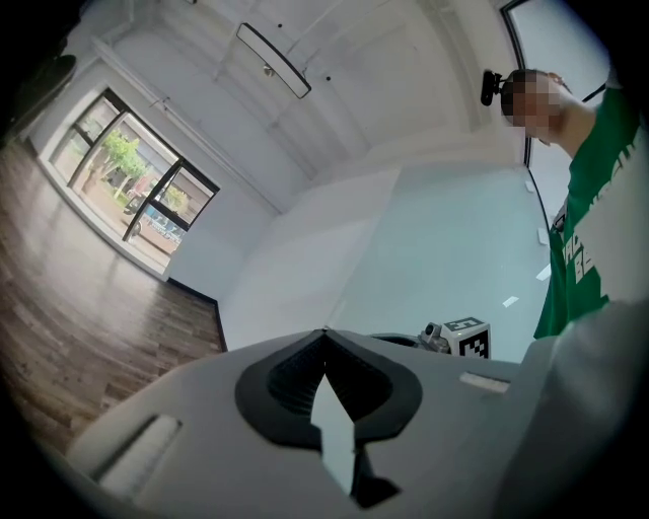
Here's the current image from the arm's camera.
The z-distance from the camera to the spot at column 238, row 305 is 163cm.
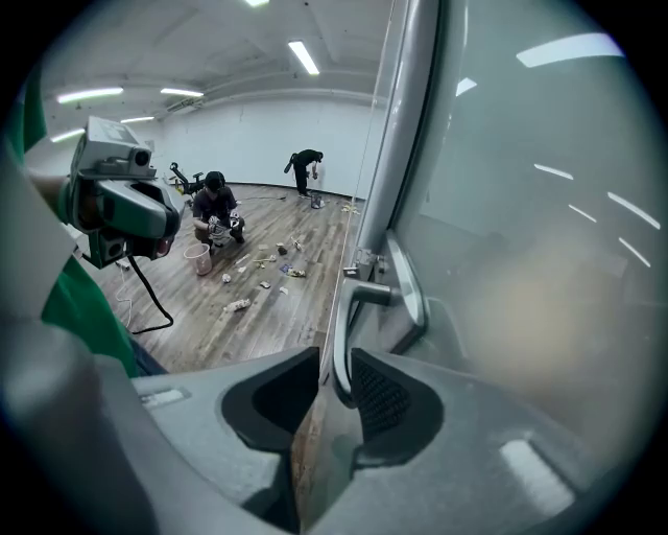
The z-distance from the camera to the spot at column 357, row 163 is 372cm.
